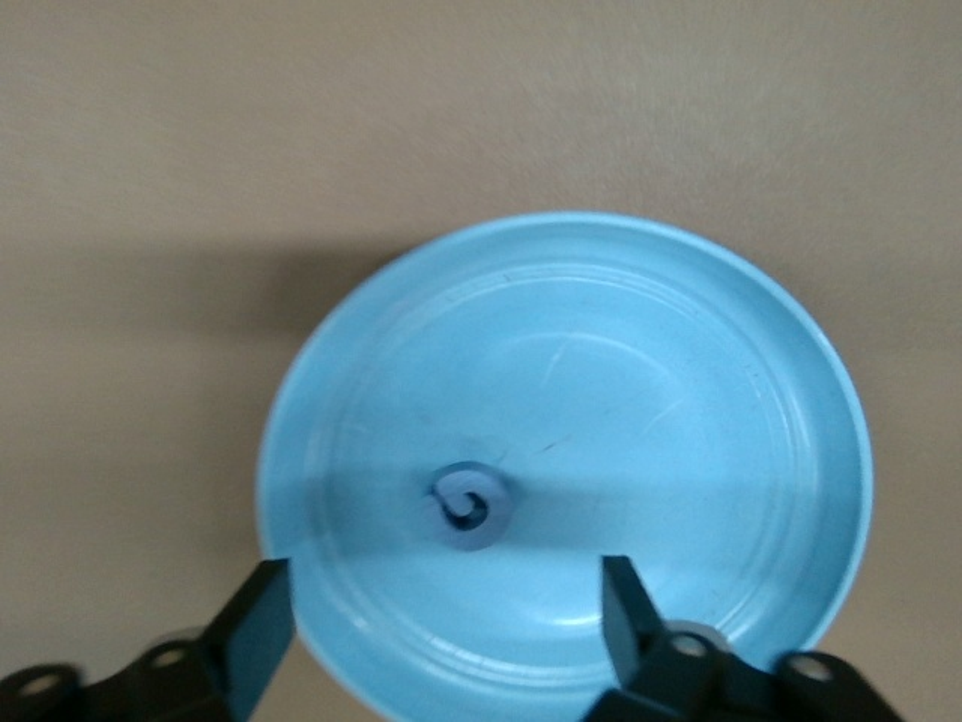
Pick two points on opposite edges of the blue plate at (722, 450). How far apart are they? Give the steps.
Actual size ≈ 19.3 cm
Opposite edges: (262, 544), (853, 385)
Apparent size = √((853 − 262)² + (544 − 385)²) = 612 px
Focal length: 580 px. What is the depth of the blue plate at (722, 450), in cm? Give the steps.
Depth = focal length × actual size ÷ apparent size = 580 × 19.3 ÷ 612 = 18.3 cm
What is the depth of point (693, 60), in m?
0.18
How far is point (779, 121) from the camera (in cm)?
18.0
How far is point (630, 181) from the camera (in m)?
0.18
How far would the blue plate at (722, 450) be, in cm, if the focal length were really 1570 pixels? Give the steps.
Depth = focal length × actual size ÷ apparent size = 1570 × 19.3 ÷ 612 = 49.5 cm
